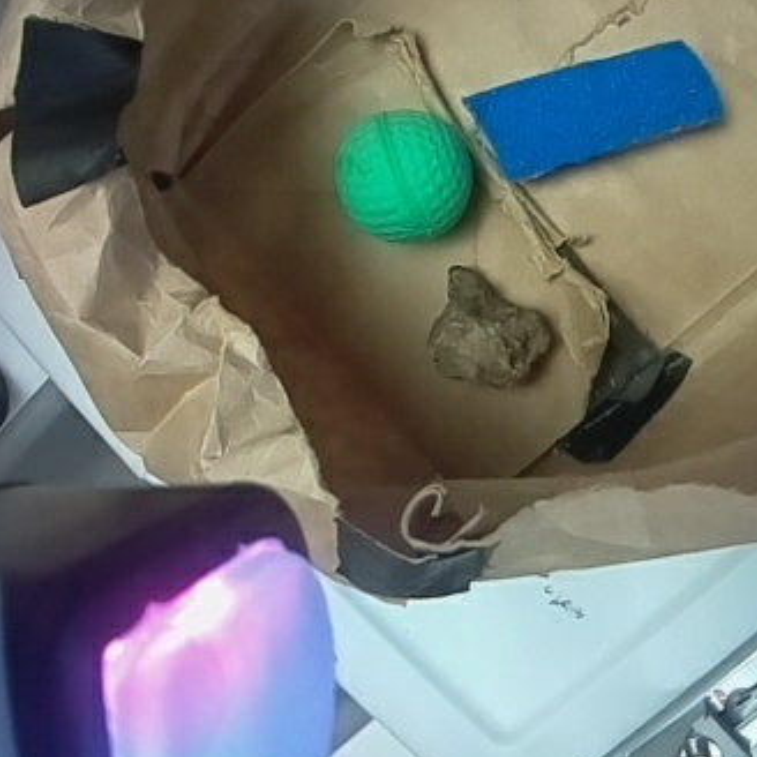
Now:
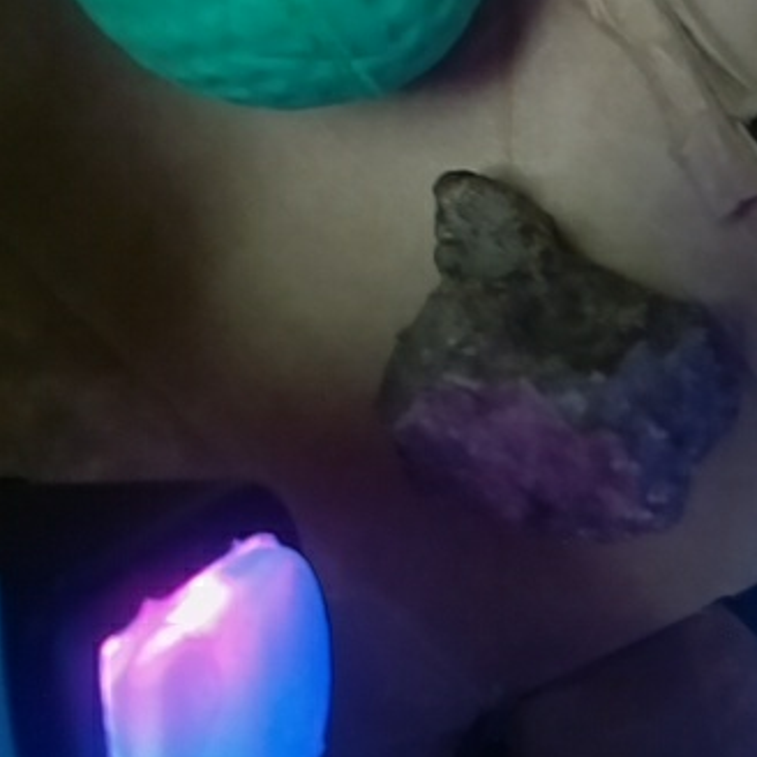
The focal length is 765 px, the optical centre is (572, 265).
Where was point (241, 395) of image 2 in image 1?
[364, 359]
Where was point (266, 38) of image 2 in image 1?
[405, 223]
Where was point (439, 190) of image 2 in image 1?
[450, 271]
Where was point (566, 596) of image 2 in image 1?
[498, 449]
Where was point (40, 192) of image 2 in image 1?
[288, 275]
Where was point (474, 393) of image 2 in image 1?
[460, 329]
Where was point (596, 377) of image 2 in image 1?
[497, 324]
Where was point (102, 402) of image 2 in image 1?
[305, 363]
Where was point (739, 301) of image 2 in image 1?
[558, 313]
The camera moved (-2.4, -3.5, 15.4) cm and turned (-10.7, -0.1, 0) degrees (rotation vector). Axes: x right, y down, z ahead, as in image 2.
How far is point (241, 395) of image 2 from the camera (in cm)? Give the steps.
Same point in image 1: (364, 359)
Lens distortion: small
Without the rotation = (364, 359) rotated by (10.7, 0.1, 0) degrees = (367, 216)
Shift in y = 216 − 395 = -179 px
Pixels from centre = 216 − 265 = -49 px
Depth = (focal length × move down − pixels from centre × move ahead) / shift = (765 × (-3.5) − (-49) × 15.4) / (-179) = (-2677.5 − (-754.6)) / (-179) = -1922.9 / (-179) = 10.7 cm
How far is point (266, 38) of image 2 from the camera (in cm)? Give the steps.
Same point in image 1: (405, 223)
Lens distortion: small
Without the rotation = (405, 223) rotated by (10.7, 0.1, 0) degrees = (402, 77)
Shift in x = 402 − 266 = 136 px
Pixels from centre = 402 − 572 = -170 px
Depth = (focal length × move right − pixels from centre × move ahead) / shift = (765 × (-2.4) − (-170) × 15.4) / 136 = (-1836 − (-2618)) / 136 = 782 / 136 = 5.8 cm
